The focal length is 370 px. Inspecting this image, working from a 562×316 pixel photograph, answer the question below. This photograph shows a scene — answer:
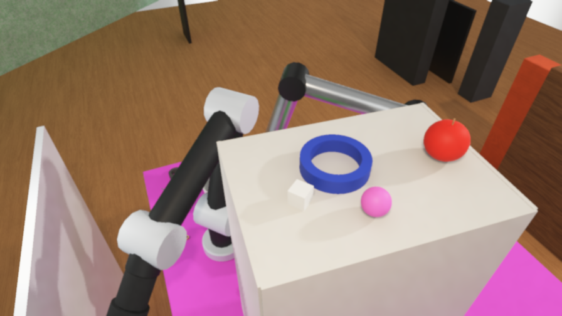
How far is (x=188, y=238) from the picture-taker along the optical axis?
45.28 inches

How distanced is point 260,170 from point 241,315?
0.580m

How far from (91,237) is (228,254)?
58.7 centimetres

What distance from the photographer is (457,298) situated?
2.041 ft

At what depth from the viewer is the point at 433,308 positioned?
619mm

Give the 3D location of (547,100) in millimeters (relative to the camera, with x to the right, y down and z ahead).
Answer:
(1340, -291, 1850)

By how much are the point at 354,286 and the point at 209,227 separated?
61.7 centimetres

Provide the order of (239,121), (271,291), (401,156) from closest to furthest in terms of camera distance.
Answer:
(271,291) → (401,156) → (239,121)

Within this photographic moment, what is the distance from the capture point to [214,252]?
1.076 metres

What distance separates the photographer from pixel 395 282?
1.653 feet

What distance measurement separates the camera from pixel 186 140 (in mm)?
2819

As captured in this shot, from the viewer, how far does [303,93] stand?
1013mm

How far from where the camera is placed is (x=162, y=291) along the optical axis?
1.891 metres

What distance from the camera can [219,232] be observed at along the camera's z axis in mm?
1011

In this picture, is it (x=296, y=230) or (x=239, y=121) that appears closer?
(x=296, y=230)

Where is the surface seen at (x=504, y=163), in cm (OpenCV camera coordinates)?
(132.6, 3.2, 218.5)

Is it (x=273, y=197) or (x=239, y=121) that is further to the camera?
(x=239, y=121)

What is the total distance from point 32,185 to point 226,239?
20.60 inches

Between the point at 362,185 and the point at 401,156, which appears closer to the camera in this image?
the point at 362,185

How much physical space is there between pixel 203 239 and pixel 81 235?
432 millimetres

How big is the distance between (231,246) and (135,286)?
37.1cm

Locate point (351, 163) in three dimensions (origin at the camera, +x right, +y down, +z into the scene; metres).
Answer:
(0.108, 0.009, 0.564)

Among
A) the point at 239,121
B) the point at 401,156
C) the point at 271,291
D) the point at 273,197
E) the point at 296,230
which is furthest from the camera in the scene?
the point at 239,121
